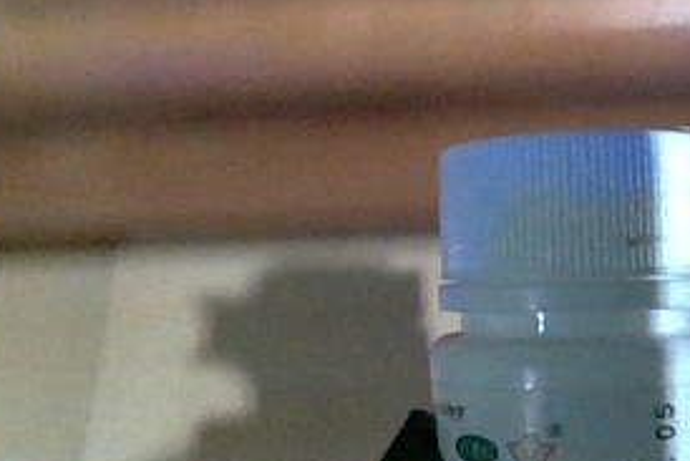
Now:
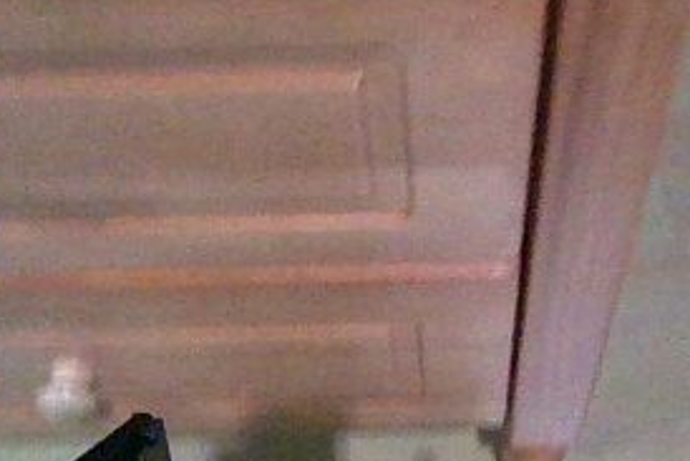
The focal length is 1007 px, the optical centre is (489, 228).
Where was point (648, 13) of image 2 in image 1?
out of view
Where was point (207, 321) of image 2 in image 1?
hidden
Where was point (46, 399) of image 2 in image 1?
out of view
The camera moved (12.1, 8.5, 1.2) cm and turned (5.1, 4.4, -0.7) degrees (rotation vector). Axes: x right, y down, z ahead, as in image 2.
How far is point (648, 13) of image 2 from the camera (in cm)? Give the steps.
In image 1: out of view, so can't triangulate
Depth ≈ 27.1 cm
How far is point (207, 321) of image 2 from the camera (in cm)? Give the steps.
In image 1: hidden, so can't triangulate
Depth ≈ 40.0 cm
